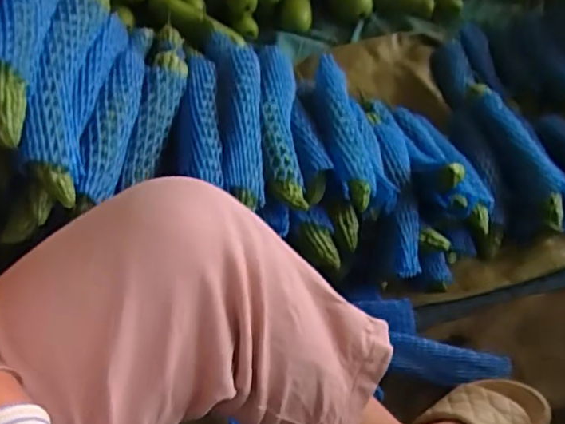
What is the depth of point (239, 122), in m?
0.659
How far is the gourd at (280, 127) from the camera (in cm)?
70.4
